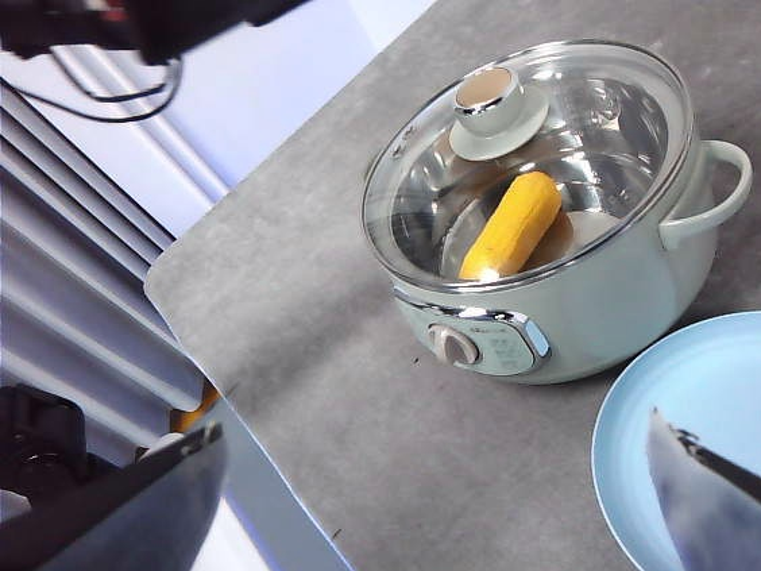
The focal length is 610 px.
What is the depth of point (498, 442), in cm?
45.7
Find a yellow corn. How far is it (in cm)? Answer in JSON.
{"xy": [526, 212], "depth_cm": 46.8}
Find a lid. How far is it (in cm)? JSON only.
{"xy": [588, 114], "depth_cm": 47.0}
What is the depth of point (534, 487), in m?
0.42
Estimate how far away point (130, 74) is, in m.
1.24
